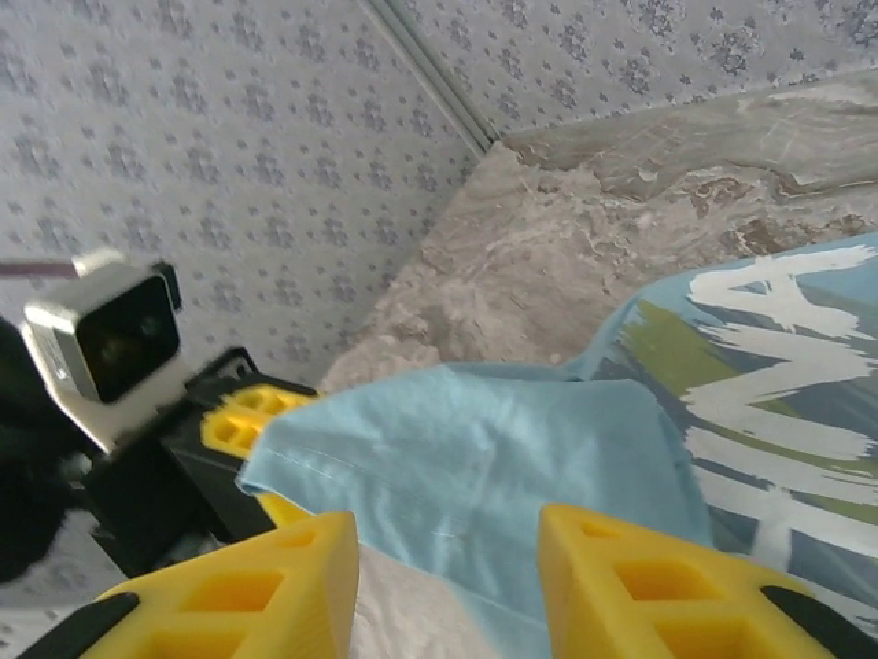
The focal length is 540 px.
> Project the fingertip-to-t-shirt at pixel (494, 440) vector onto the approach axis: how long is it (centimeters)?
8.9
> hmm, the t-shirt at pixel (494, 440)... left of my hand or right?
right
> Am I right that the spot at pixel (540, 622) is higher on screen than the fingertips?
no
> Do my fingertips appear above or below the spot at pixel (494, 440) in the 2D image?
below
